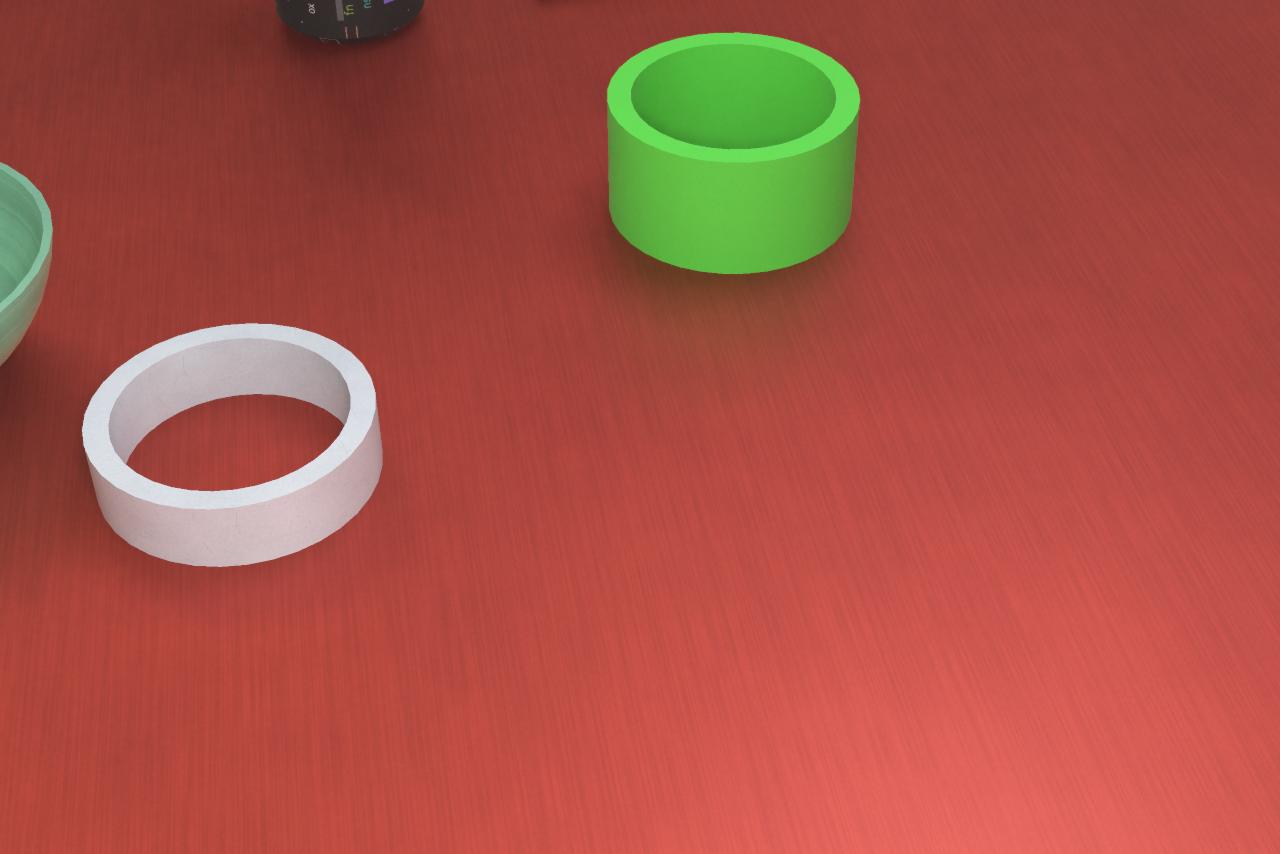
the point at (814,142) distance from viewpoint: 68.9cm
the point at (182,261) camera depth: 71.8cm
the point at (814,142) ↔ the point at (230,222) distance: 22.5cm
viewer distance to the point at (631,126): 69.8cm
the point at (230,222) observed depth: 73.8cm
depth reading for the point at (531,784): 52.9cm
